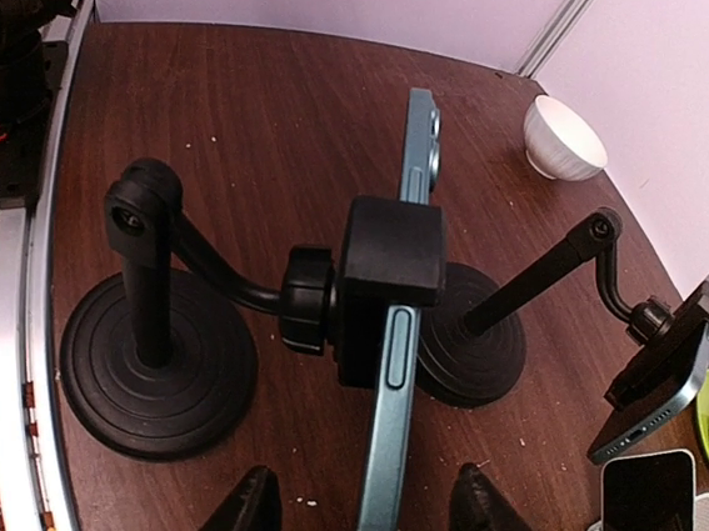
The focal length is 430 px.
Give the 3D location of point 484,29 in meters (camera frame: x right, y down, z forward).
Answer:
(0.217, -0.394, 0.611)

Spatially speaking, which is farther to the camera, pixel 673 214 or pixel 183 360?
pixel 673 214

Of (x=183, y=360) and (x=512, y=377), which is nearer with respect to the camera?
(x=183, y=360)

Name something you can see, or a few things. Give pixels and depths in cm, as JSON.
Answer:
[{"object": "phone stand", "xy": [158, 364], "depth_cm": 19.8}, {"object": "slim teal phone", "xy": [392, 374], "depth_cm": 8.2}]

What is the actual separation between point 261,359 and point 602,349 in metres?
0.321

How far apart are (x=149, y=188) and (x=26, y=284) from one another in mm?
186

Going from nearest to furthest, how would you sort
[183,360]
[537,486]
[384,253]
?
[384,253], [183,360], [537,486]

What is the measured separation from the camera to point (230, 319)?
0.785 feet

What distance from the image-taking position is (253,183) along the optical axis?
1.015 ft

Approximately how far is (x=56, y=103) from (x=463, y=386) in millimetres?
385

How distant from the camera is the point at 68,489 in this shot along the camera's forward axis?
0.537ft

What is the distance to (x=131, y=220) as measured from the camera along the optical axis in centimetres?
10.2

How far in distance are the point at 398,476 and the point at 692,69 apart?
69.7 cm

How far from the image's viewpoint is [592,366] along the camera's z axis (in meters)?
0.344

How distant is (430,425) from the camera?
10.24 inches

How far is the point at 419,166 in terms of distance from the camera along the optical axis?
0.382 feet

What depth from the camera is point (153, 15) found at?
1.378ft

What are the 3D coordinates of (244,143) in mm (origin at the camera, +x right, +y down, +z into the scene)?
(-90, -99, 328)
